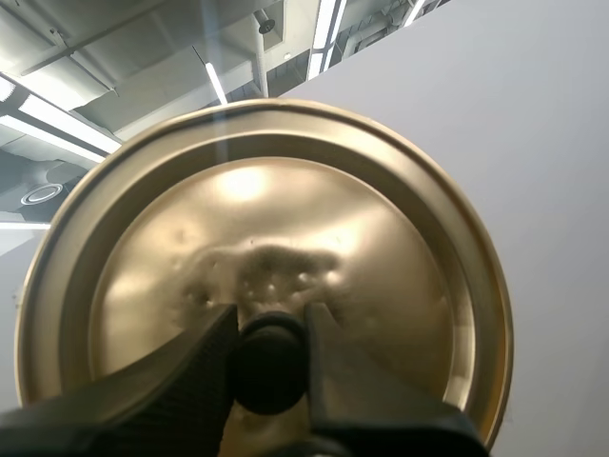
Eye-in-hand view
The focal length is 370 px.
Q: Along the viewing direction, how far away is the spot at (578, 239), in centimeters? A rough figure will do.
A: Around 43 cm.
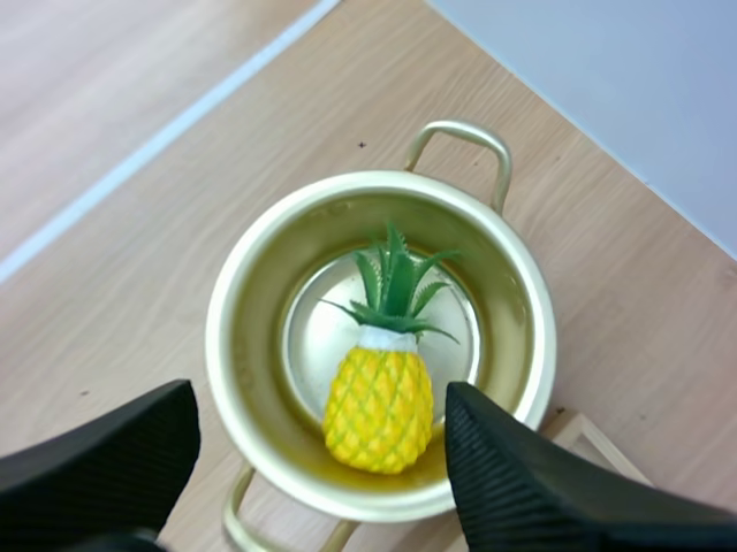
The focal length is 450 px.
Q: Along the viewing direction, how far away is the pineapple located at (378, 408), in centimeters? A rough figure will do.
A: Around 21 cm.
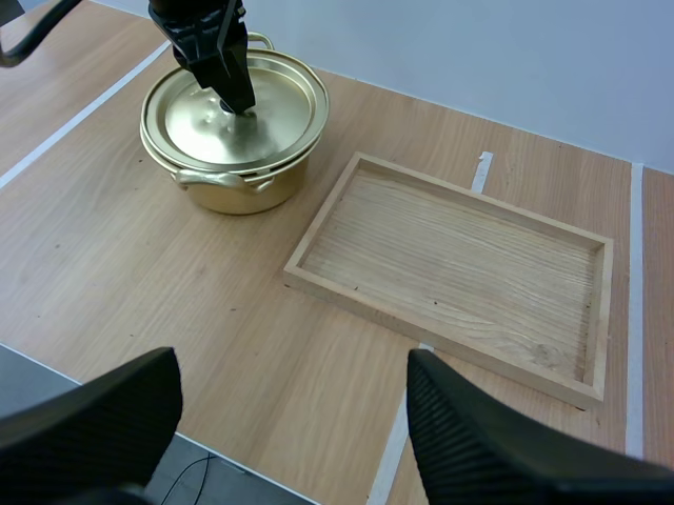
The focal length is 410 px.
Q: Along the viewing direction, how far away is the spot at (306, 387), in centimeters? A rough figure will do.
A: Around 31 cm.
